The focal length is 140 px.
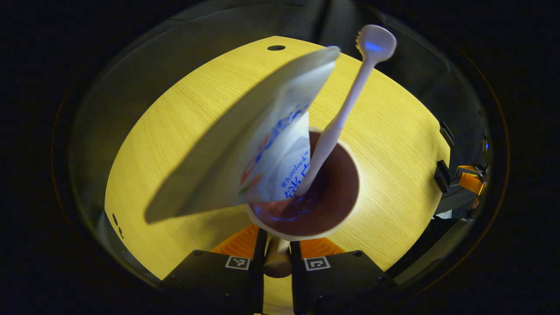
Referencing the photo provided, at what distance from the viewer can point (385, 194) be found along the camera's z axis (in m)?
0.165

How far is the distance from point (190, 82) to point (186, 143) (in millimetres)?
225

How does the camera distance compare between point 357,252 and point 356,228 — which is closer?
point 357,252

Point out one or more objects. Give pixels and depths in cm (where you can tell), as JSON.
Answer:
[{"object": "white toothpaste tube", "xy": [263, 144]}, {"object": "beige cup", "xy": [345, 175], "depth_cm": 9.7}, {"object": "pale toothbrush", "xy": [345, 114]}]

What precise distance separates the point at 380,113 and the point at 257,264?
31.0 cm

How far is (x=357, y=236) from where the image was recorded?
0.155m

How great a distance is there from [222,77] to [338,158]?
335 mm

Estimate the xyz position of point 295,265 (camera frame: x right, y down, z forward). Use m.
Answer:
(0.010, 0.074, 0.064)

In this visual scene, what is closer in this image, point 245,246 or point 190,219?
point 245,246

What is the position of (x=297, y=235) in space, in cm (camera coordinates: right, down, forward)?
(1.2, 5.6, 8.1)

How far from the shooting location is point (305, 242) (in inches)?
3.61

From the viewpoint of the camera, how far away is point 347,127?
0.664 ft

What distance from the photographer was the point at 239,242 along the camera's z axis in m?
0.090

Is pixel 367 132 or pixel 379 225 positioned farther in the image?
pixel 367 132

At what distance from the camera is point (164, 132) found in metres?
0.233

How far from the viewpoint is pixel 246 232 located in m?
0.109

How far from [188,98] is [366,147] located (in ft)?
1.275

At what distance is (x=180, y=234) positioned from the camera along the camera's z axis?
0.171m
